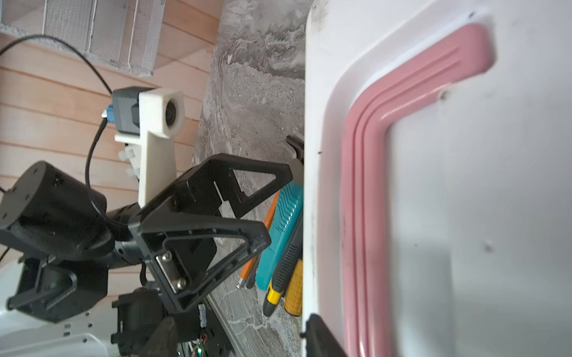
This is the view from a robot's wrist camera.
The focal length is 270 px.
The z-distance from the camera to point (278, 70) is 39.4 centimetres.
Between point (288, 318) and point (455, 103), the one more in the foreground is point (455, 103).
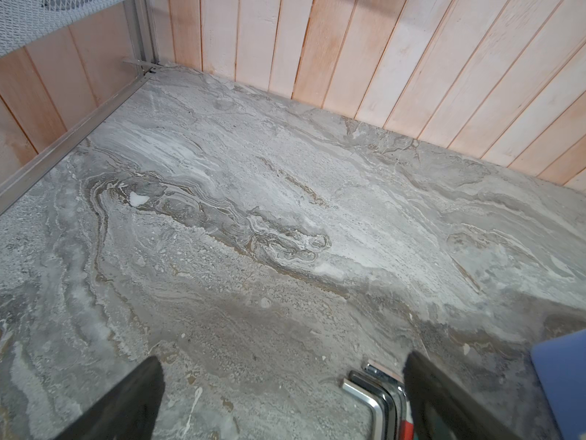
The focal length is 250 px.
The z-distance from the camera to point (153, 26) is 45.8 centimetres.
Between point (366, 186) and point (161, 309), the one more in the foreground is point (161, 309).
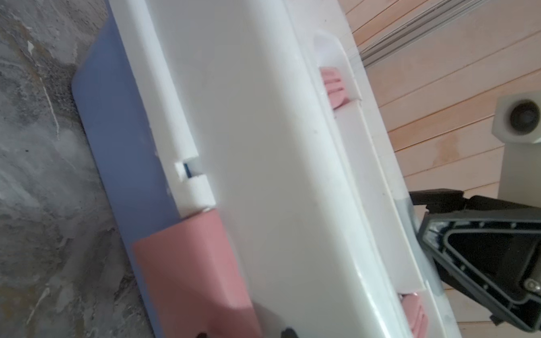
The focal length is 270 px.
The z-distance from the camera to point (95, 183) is 14.6 centimetres.
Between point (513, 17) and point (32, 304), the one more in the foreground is point (32, 304).
